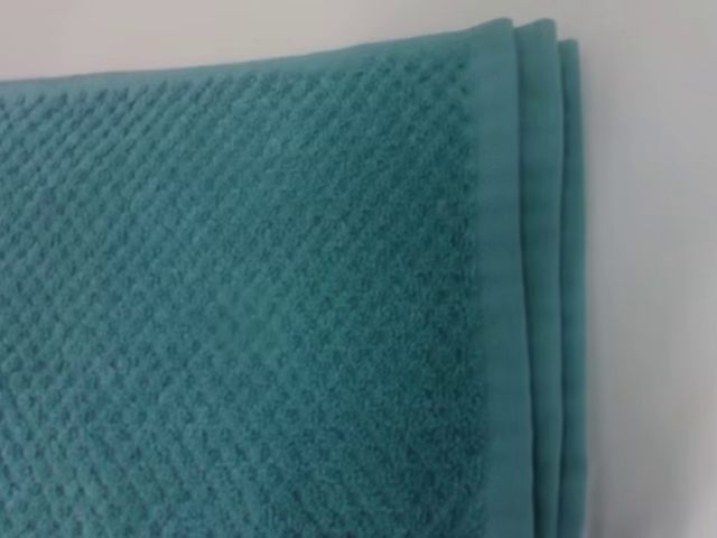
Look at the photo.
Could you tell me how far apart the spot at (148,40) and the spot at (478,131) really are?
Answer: 12.6 centimeters
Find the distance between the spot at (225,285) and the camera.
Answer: 22.8 centimeters
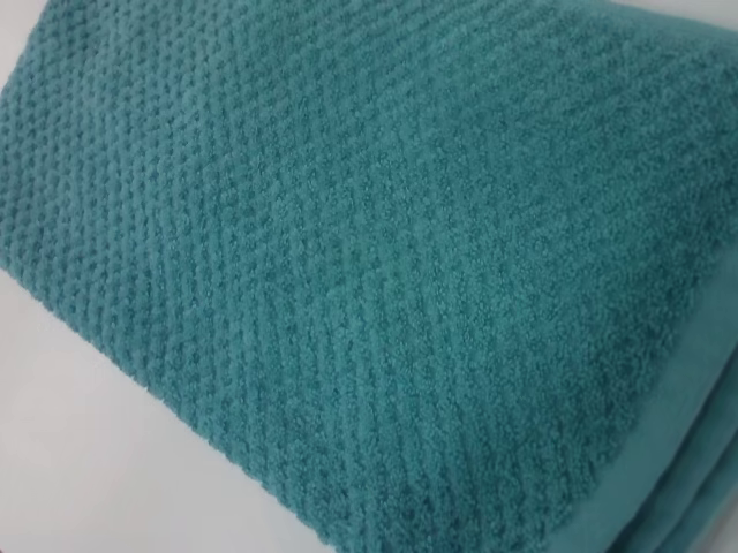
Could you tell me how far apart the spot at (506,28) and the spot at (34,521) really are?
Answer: 24.9 centimeters
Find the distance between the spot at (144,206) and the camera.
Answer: 26.1 centimeters
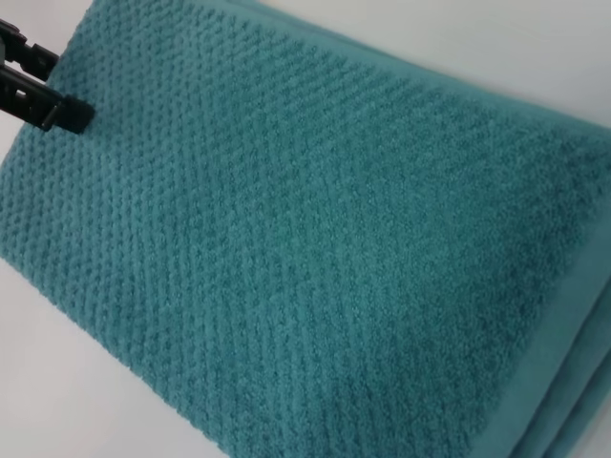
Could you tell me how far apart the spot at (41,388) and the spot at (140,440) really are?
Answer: 6.2 centimeters
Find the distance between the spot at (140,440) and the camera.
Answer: 28.4 centimeters
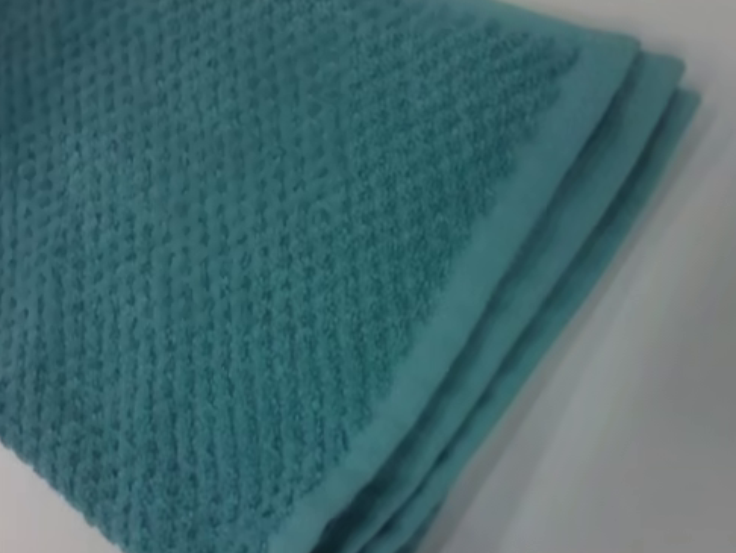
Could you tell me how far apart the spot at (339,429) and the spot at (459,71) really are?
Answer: 9.8 centimeters
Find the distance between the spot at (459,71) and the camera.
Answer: 24.9 centimeters
